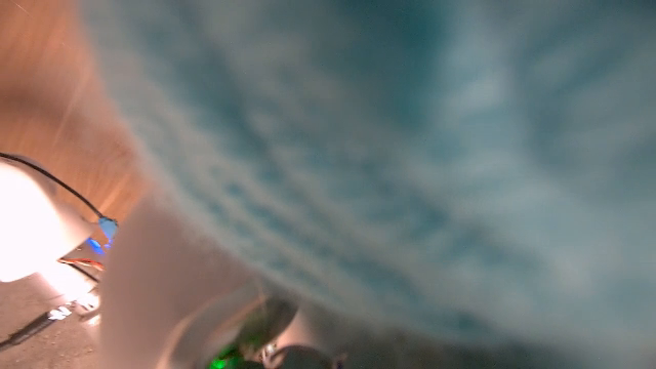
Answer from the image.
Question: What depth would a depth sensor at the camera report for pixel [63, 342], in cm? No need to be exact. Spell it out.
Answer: Sixty-six centimetres.

